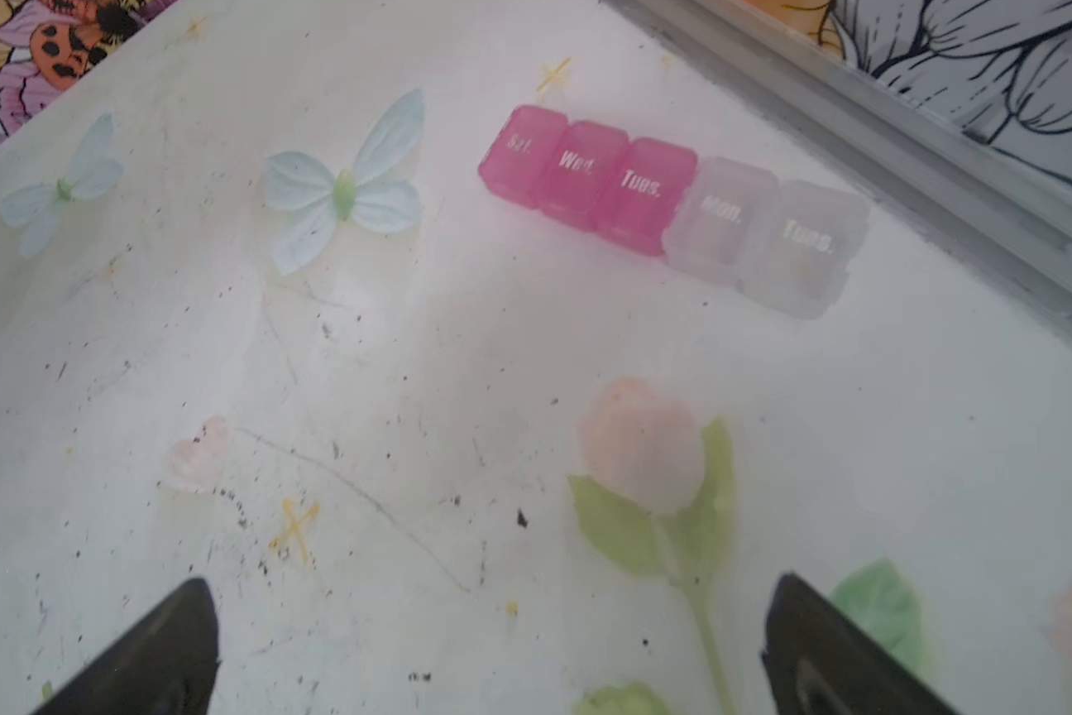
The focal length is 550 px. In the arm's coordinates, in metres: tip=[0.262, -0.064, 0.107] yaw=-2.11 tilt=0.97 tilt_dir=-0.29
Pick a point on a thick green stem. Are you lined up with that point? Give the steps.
Thick green stem: pixel (696, 594)
Spot straight below the gripper: (591, 595)
Error right in the picture ~ 0.033 m
Error up in the picture ~ 0.000 m
Picture right, in the arm's axes = (cos(yaw), sin(yaw)) = (cos(-2.11), sin(-2.11)) = (-0.513, -0.858)
Picture up, in the arm's axes = (-sin(yaw), cos(yaw)) = (0.858, -0.513)
Move = error right * picture right + error up * picture up = 0.033 * (-0.513, -0.858) + 0.000 * (0.858, -0.513) = (-0.017, -0.028) m
Goal = tip + move = (0.262, -0.064) + (-0.017, -0.028) = (0.245, -0.092) m
Length of the move = sqrt((-0.017)**2 + (-0.028)**2) = 0.033 m
Lined up (within 0.02 m)? 0.033 >= 0.02, so no
